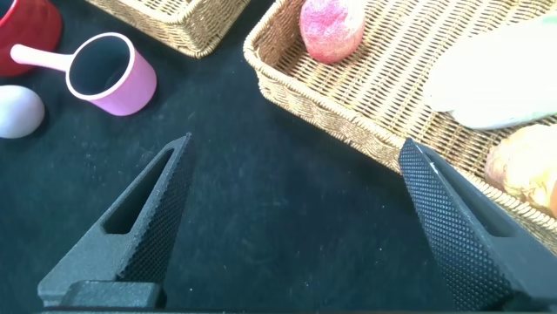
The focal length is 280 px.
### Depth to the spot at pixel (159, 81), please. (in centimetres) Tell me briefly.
I'd say 36.7 centimetres.

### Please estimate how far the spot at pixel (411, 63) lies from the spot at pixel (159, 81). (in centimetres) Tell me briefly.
The distance is about 30.5 centimetres.

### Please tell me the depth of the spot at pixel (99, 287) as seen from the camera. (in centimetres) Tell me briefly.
Somewhere near 6.4 centimetres.

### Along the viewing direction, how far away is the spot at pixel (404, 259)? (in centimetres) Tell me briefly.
Its depth is about 25.8 centimetres.

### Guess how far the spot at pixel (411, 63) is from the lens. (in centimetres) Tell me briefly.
Somewhere near 30.7 centimetres.

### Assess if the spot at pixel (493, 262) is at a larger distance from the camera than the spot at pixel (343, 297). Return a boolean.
False

